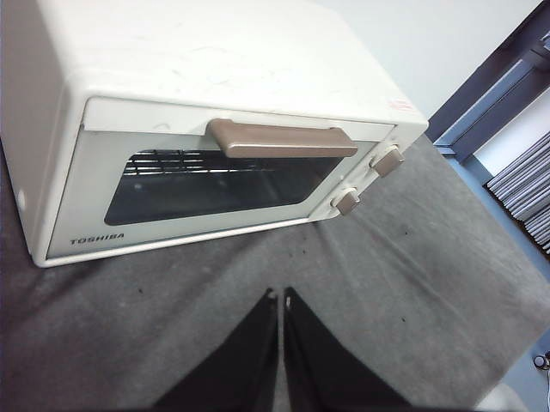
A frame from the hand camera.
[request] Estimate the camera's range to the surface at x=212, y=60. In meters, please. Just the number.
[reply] 0.27
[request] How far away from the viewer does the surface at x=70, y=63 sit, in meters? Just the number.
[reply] 0.20
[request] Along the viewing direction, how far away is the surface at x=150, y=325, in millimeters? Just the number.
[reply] 347
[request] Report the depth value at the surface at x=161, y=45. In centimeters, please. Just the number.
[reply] 25
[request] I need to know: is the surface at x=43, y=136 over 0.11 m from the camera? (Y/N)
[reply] Y
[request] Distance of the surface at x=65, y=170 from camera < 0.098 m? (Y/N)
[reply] N
